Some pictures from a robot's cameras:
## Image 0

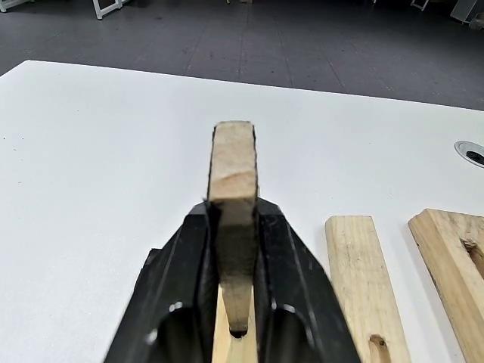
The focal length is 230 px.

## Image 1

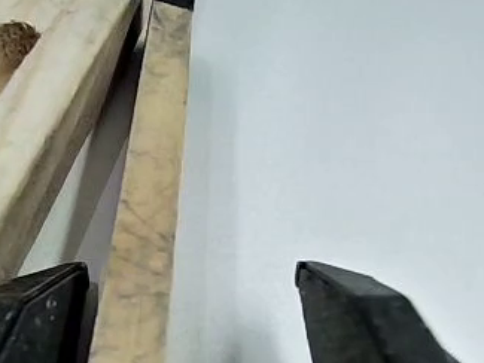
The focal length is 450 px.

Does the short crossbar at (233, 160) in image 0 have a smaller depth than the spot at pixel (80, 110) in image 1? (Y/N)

Y

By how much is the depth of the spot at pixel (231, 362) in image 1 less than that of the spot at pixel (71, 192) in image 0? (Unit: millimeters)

101 mm

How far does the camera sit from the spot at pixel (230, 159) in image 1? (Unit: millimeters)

148 mm

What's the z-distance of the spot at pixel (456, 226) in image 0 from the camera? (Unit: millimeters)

183 mm

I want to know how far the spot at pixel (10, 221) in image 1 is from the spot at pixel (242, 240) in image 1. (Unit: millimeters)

63 mm

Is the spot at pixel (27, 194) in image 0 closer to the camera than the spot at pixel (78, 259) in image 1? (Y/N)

N

